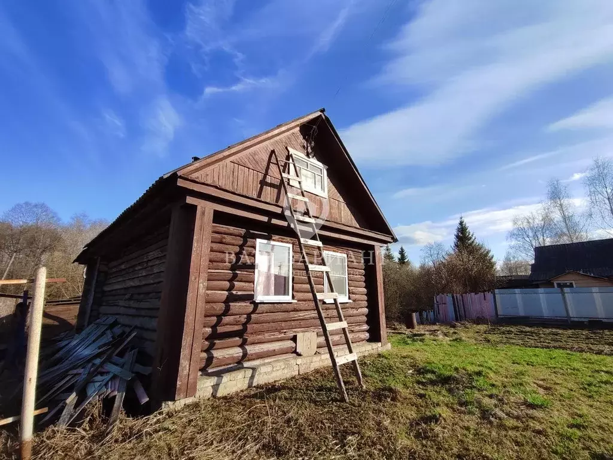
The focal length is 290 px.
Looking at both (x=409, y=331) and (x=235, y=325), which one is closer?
(x=235, y=325)

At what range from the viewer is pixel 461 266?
25.2 metres

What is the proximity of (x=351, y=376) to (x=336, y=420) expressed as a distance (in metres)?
2.19

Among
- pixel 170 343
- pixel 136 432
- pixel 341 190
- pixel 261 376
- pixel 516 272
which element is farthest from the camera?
pixel 516 272

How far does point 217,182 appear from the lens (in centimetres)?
607

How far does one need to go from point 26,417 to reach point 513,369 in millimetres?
9214

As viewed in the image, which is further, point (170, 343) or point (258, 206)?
point (258, 206)

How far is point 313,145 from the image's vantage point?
9.25 metres

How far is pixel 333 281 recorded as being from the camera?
8781 mm

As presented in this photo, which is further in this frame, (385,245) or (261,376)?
(385,245)

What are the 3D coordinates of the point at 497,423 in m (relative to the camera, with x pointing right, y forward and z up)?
(2.79, 4.29, -2.82)

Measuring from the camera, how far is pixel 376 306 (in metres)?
9.64

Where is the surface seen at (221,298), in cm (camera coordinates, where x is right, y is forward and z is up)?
(-175, 602, -140)

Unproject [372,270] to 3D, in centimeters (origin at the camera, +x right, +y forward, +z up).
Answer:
(223, 1002, -138)

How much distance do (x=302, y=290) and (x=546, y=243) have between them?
4532 centimetres

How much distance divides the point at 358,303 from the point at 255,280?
4.08 meters

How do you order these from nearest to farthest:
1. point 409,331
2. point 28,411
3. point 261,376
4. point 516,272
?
point 28,411
point 261,376
point 409,331
point 516,272

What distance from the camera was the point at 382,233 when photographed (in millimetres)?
10289

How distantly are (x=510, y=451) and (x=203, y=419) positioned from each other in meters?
4.09

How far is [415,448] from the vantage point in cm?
365

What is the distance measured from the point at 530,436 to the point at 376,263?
626 centimetres

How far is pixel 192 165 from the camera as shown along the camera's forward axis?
546 centimetres

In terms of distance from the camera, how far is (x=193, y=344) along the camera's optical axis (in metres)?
5.05
